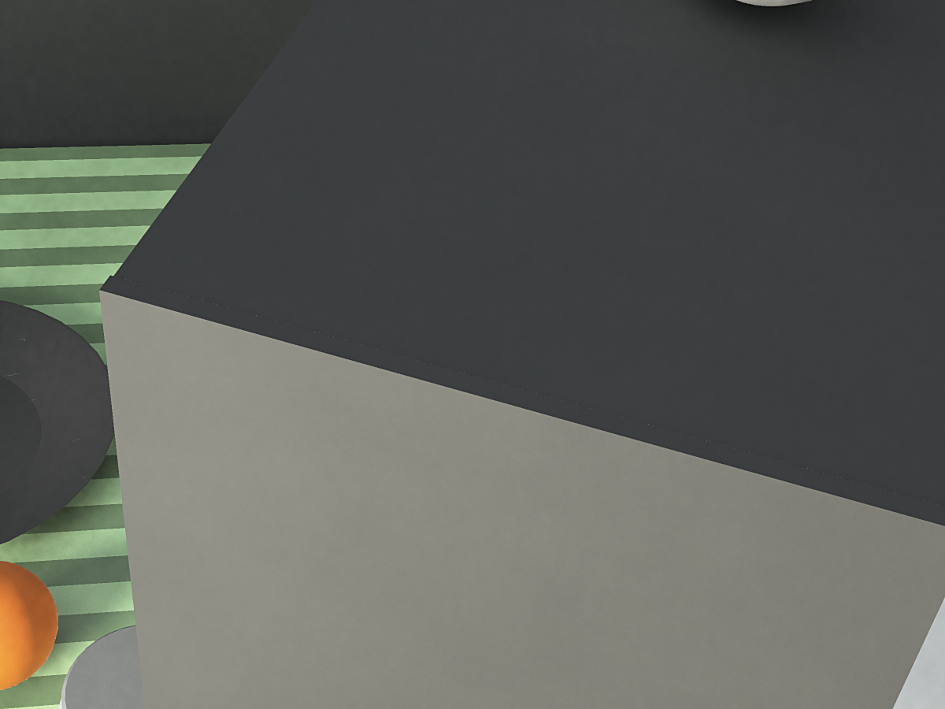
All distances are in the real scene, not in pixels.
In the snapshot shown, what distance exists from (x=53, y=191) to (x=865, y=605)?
1044 millimetres

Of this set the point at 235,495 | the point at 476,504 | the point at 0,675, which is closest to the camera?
the point at 476,504

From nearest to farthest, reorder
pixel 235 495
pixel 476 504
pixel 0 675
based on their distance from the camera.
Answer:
pixel 476 504 → pixel 235 495 → pixel 0 675

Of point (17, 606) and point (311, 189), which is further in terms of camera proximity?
point (17, 606)

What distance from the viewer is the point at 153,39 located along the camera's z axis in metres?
1.294

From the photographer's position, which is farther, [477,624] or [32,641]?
[32,641]

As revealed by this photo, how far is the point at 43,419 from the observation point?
1.100m

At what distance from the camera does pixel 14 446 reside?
3.548 ft

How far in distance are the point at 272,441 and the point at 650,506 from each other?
0.293 feet

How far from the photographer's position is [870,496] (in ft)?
1.079

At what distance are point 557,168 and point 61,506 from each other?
0.699 metres

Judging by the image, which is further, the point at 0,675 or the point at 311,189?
the point at 0,675

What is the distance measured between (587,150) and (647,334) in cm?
6.8

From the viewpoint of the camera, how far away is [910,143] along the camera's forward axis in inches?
16.58

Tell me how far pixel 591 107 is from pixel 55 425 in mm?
752

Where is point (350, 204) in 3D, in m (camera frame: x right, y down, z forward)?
(-0.029, -0.036, 0.384)

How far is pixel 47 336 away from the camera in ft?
3.735

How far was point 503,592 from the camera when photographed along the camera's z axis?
38.2cm

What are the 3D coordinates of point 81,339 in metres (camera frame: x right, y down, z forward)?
(-0.277, -0.010, 1.132)

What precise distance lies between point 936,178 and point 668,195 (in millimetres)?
72

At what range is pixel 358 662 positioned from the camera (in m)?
0.420

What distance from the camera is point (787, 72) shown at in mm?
441

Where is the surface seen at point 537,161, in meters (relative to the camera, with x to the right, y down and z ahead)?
(0.016, -0.049, 0.403)
